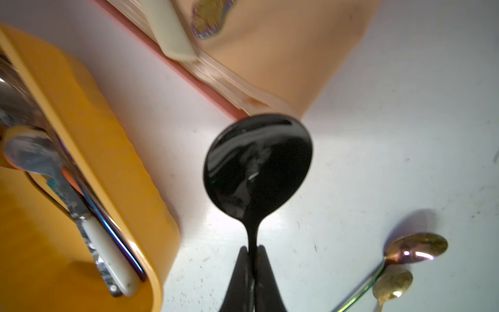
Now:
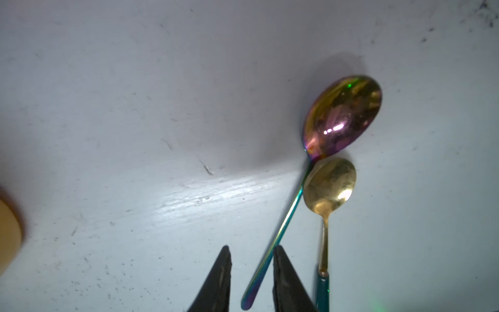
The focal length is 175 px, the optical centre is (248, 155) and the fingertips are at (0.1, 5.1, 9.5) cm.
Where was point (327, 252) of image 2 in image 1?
out of view
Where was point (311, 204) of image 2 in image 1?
[375, 292]
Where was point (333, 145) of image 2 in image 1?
[408, 263]
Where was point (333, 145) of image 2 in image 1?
[407, 263]
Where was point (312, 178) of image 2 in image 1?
[383, 277]
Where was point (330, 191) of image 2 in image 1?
[391, 287]
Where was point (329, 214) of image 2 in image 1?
[384, 301]
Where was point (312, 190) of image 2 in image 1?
[379, 284]
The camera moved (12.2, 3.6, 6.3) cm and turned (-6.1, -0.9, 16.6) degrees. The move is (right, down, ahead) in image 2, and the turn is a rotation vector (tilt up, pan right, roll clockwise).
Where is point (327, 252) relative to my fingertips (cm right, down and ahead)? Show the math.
Same point in image 1: out of view, so can't triangulate
Depth ≈ 15.2 cm
Right of the camera ≈ 6.9 cm
Down from the camera ≈ 7.9 cm
Offset = (right, down, depth) - fingertips = (6.9, 7.9, 15.2) - (0.1, 5.1, 9.5) = (6.8, 2.8, 5.7) cm
Would the fingertips close on that exact spot? no
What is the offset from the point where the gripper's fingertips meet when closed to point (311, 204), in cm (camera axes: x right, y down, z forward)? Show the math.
Same point in image 1: (375, 292)
Lens distortion: small
With the camera's turn undone = (375, 292) rotated by (6.1, 0.9, -16.6) degrees = (401, 227)
Parallax in x = 401 - 311 = 90 px
Pixels from centre = 401 - 248 = 153 px
Depth = (focal length * move right - pixels from centre * move ahead) / parallax = (175 * 12.2 - 153 * 6.3) / 90 = (2135 - 963.9) / 90 = 1171.1 / 90 = 13.0 cm
Right of the camera ≈ 4.7 cm
Down from the camera ≈ 3.4 cm
Offset = (right, down, depth) - fingertips = (4.7, 3.4, 13.0) - (0.1, 5.1, 9.5) = (4.6, -1.7, 3.5) cm
Would the fingertips close on that exact spot? no
